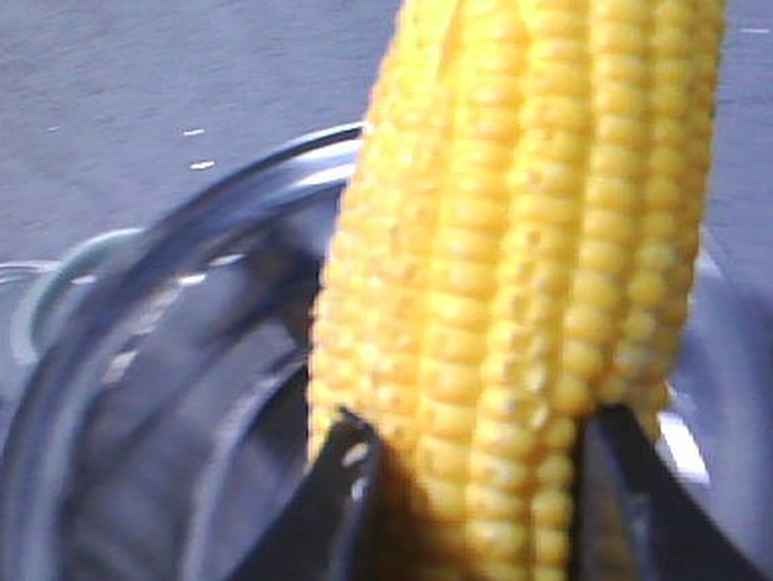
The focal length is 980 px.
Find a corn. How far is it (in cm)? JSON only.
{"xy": [509, 271], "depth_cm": 9.8}
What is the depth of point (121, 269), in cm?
35.2
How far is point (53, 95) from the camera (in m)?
0.680
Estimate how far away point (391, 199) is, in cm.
10.6
